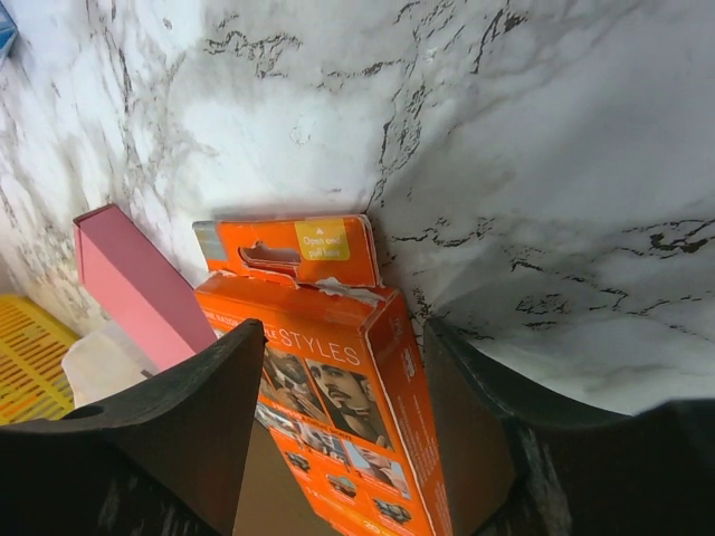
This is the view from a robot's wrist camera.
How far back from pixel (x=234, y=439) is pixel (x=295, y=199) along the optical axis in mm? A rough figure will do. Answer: 44 mm
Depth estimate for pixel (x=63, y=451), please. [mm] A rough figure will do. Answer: 49 mm
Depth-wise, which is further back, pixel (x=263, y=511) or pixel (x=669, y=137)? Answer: Pixel (x=263, y=511)
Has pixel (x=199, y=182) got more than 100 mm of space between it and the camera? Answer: Yes
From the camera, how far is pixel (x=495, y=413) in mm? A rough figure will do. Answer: 70 mm
